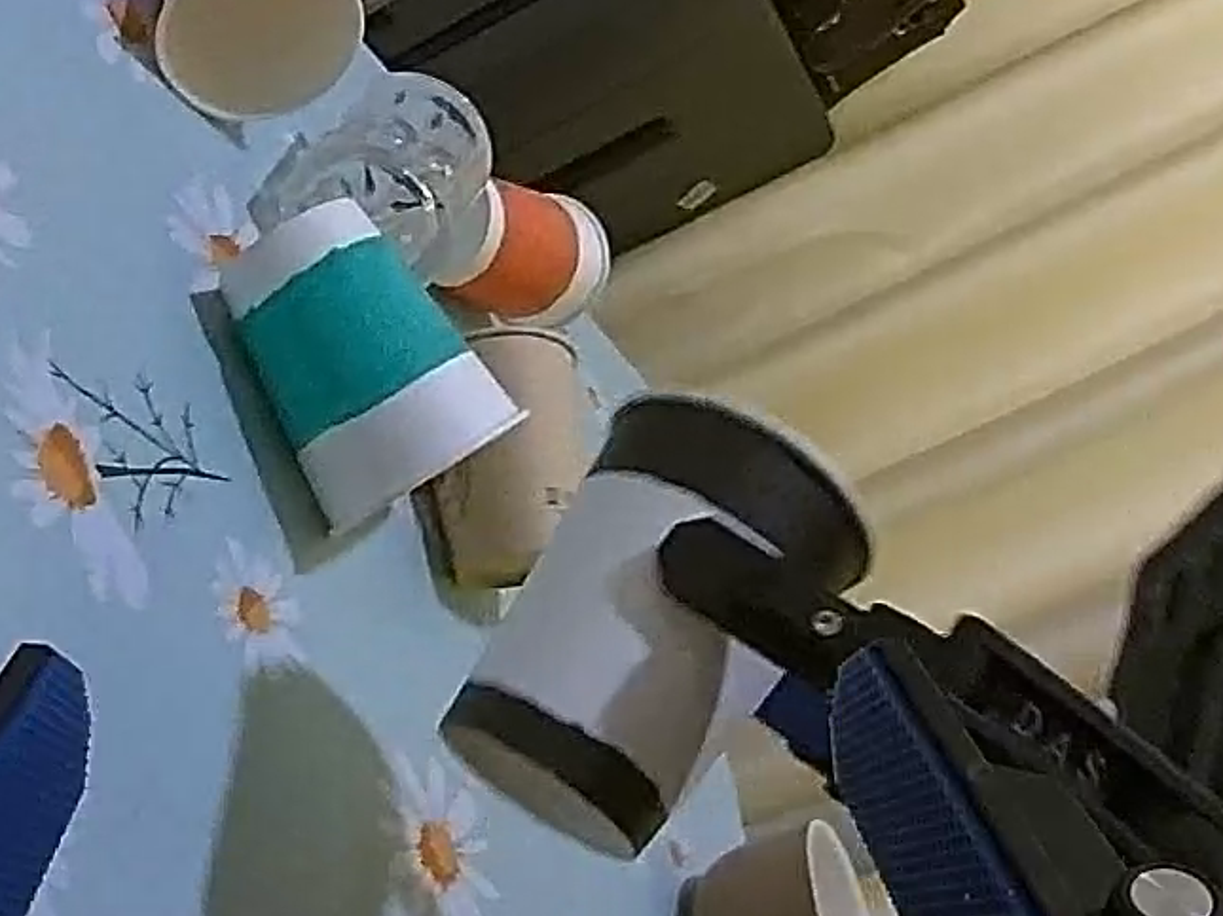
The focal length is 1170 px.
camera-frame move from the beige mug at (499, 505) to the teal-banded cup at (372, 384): 4.0 cm to the left, 4.6 cm up and 7.7 cm back
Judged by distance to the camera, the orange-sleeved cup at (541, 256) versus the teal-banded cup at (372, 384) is farther.
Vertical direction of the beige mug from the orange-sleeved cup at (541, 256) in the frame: down
